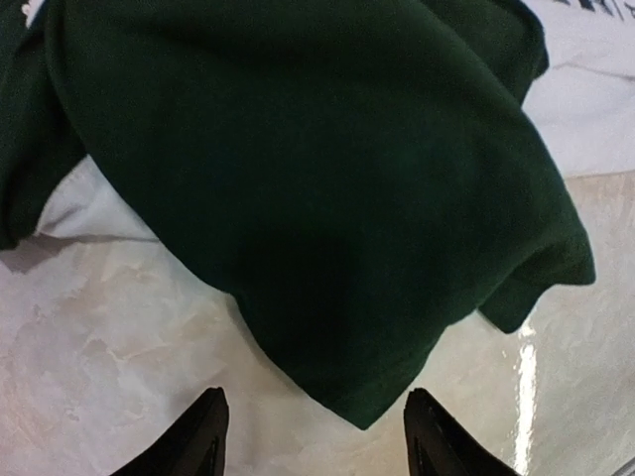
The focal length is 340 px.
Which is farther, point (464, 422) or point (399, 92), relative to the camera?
point (464, 422)

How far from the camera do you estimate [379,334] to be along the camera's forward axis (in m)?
0.110

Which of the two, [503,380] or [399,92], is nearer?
[399,92]

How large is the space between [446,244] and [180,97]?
3.77 inches

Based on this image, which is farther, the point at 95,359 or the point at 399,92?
the point at 95,359

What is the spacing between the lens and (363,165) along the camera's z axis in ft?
0.331

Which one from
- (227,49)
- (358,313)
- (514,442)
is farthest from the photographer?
(514,442)

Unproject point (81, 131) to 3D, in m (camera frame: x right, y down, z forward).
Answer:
(-0.076, -0.033, 0.089)

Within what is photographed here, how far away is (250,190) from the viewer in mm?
103

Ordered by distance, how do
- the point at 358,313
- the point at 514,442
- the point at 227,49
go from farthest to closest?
the point at 514,442 > the point at 358,313 > the point at 227,49

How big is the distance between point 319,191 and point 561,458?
212mm

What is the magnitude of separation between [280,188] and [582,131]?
0.148 metres

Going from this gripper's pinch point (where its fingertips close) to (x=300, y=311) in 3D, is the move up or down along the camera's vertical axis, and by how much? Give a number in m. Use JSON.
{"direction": "up", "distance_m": 0.025}

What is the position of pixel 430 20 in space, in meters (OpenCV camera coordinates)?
(0.035, -0.064, 0.084)

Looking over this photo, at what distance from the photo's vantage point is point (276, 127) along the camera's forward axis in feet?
0.320

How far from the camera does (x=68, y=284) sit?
0.115 m

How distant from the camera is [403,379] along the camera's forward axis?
119mm

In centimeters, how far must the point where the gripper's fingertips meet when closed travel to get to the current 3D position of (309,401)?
3.3

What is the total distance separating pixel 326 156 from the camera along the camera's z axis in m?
0.100

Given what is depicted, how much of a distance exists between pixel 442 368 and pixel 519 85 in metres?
0.117

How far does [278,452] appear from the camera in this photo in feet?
0.403

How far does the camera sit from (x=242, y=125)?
0.097m

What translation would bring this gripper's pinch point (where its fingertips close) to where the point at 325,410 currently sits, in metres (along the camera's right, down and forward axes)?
(0.004, 0.019, 0.030)

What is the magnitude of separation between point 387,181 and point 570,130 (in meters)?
0.107

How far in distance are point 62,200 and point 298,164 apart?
3.10 inches

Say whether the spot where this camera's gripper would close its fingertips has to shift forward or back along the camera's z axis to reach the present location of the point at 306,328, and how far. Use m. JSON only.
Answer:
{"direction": "forward", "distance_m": 0.022}

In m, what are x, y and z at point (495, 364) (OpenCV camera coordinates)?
(0.080, 0.058, 0.127)
